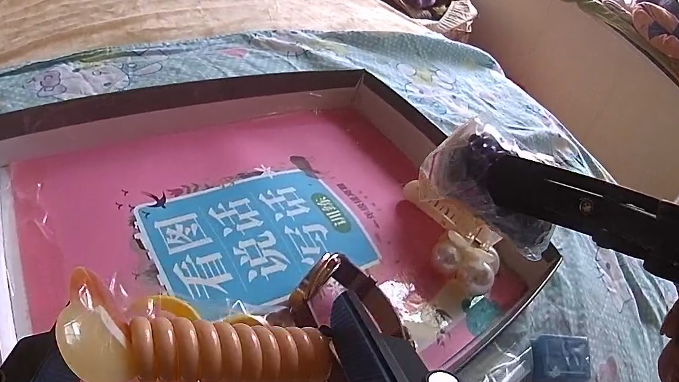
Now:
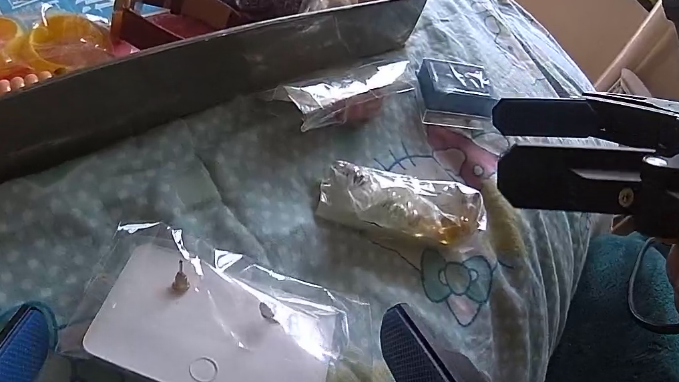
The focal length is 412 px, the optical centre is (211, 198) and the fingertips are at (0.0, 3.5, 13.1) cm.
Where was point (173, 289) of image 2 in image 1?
out of view
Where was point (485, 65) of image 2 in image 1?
[586, 312]
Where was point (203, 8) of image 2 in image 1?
[386, 315]
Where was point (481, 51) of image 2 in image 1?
[585, 290]
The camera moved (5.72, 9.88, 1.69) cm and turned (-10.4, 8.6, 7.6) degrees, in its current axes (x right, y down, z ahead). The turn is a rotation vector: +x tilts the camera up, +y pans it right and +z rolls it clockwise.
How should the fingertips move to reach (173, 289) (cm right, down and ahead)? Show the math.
Same point in image 1: out of view, so can't triangulate
Estimated depth ≈ 11.4 cm
Right of the camera = (x - centre x) · depth / focal length = (173 - 211) · 11.4 / 412 = -1.1 cm
Down from the camera = (y - centre y) · depth / focal length = (289 - 198) · 11.4 / 412 = 2.5 cm
Offset = (right, down, depth) - fingertips = (-1.1, 2.5, 11.4) - (0.0, 3.5, 13.1) = (-1.1, -1.0, -1.7) cm
Between the fingers? maybe
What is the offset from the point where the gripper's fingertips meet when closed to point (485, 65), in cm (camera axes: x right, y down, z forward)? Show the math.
Same point in image 1: (586, 312)
Lens distortion: too large to triangulate
Estimated depth ≈ 22.7 cm
Right of the camera ≈ 18.8 cm
Down from the camera ≈ -9.2 cm
Offset = (right, down, depth) - fingertips = (18.8, -9.2, 22.7) - (0.0, 3.5, 13.1) = (18.8, -12.7, 9.6) cm
Between the fingers? no
